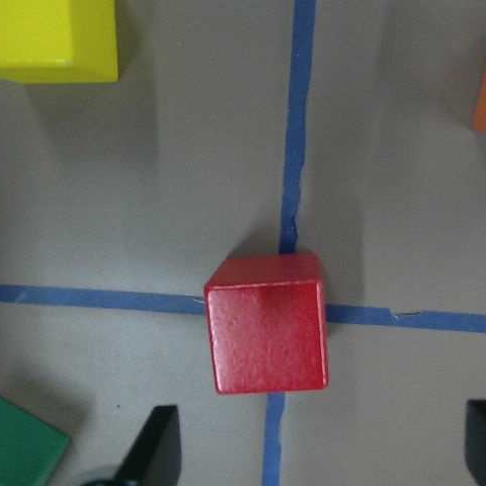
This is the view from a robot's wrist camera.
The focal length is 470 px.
In camera terms, does the TCP go up or down to point at the yellow cube at x=24, y=41?
up
In camera terms, does the TCP go up or down to point at the red block?
up
In camera terms, does the TCP go up or down to point at the green cube at x=9, y=448?
down
Is the red block to the gripper's left or to its right?
left
do i go right to grab the yellow cube at x=24, y=41? Return a boolean.
false
How far past the fingertips, in the pointing direction, is the green cube at x=9, y=448?
approx. 7.0 cm
